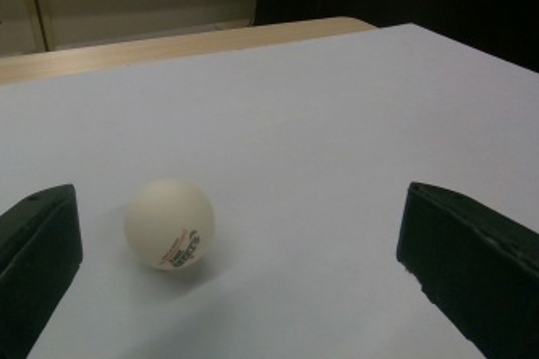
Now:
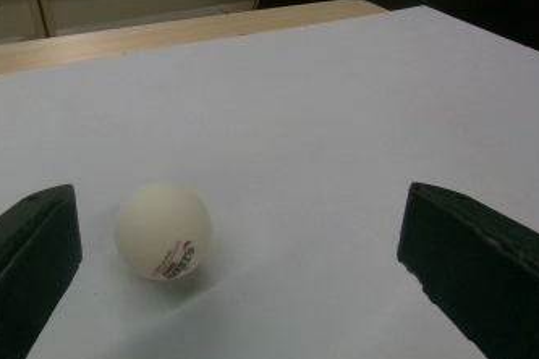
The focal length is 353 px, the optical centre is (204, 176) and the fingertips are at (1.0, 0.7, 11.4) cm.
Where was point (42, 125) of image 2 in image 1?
[48, 130]
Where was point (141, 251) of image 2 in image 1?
[149, 241]
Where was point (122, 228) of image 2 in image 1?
[131, 221]
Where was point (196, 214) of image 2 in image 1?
[201, 207]
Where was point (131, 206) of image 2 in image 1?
[140, 200]
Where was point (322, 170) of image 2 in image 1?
[321, 173]
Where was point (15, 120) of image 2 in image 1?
[22, 125]
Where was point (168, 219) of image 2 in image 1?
[175, 210]
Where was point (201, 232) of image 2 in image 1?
[206, 223]
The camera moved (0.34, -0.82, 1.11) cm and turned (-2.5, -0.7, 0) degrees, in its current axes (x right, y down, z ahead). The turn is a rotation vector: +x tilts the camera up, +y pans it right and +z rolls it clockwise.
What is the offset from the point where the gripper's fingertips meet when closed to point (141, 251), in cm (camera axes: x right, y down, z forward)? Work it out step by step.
Same point in image 1: (149, 241)
Lens distortion: small
Without the rotation = (149, 241) rotated by (2.5, 0.7, 0) degrees = (154, 225)
Disparity in y = 225 − 251 = -26 px
Pixels from centre = 225 − 176 = 49 px
Depth = (focal length × move down − pixels from centre × move ahead) ÷ disparity = (353 × (-0.82) − 49 × 1.11) ÷ (-26) = (-289.46 − 54.39) ÷ (-26) = -343.85 ÷ (-26) = 13.2 cm
Right of the camera = (x − centre x) × depth ÷ focal length = (141 − 204) × 13.2 ÷ 353 = -2.4 cm
Down from the camera = (y − centre y) × depth ÷ focal length = (251 − 176) × 13.2 ÷ 353 = 2.8 cm
Offset = (right, down, depth) − fingertips = (-2.4, 2.8, 13.2) − (1.0, 0.7, 11.4) = (-3.4, 2.1, 1.8) cm
Between the fingers? no
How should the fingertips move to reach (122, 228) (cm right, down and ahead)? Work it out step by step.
Same point in image 1: (131, 221)
Lens distortion: small
Without the rotation = (131, 221) rotated by (2.5, 0.7, 0) degrees = (136, 205)
Disparity in y = 205 − 228 = -23 px
Pixels from centre = 205 − 176 = 29 px
Depth = (focal length × move down − pixels from centre × move ahead) ÷ disparity = (353 × (-0.82) − 29 × 1.11) ÷ (-23) = (-289.46 − 32.19) ÷ (-23) = -321.65 ÷ (-23) = 14.0 cm
Right of the camera = (x − centre x) × depth ÷ focal length = (122 − 204) × 14.0 ÷ 353 = -3.3 cm
Down from the camera = (y − centre y) × depth ÷ focal length = (228 − 176) × 14.0 ÷ 353 = 2.1 cm
Offset = (right, down, depth) − fingertips = (-3.3, 2.1, 14.0) − (1.0, 0.7, 11.4) = (-4.3, 1.4, 2.6) cm
Between the fingers? no
